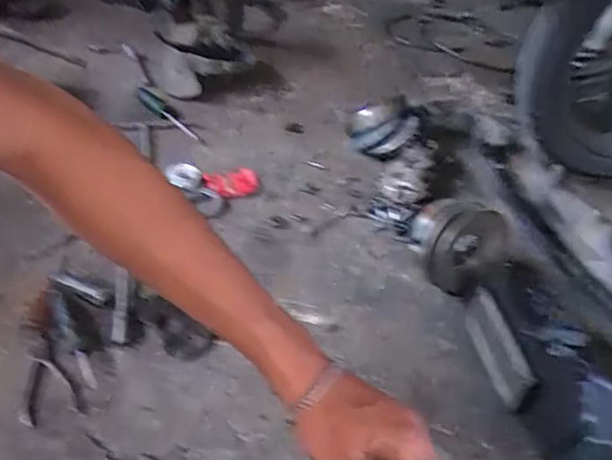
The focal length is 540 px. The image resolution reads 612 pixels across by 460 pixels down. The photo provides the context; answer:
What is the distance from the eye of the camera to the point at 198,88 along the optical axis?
1.123m

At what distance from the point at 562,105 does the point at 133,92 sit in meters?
0.844

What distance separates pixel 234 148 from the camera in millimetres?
1021

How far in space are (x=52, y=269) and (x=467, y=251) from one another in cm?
57.9

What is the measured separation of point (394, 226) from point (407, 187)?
3.79 inches

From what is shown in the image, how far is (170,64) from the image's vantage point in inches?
44.28

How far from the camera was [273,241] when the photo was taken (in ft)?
2.868

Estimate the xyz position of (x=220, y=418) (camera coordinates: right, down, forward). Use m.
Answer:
(-0.099, 0.218, 0.621)

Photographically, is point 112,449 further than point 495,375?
No

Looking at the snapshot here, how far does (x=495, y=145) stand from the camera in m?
1.036

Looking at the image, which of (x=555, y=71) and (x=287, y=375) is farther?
(x=555, y=71)

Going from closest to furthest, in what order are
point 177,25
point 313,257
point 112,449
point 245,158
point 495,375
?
point 112,449 → point 495,375 → point 313,257 → point 245,158 → point 177,25

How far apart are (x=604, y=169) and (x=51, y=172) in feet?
3.406

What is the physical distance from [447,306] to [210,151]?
1.702 feet

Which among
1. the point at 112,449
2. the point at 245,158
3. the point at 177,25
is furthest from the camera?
the point at 177,25

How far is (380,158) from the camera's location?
3.299 ft

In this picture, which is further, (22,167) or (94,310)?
(94,310)

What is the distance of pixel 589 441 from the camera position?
0.571 metres

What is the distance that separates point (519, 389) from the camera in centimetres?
61.9

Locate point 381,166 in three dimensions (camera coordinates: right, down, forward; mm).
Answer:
(139, -116, 1000)

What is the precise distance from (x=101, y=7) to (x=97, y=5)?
1.4 centimetres

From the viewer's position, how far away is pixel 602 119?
3.305 feet

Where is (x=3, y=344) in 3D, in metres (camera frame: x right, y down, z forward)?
(-0.370, 0.140, 0.652)
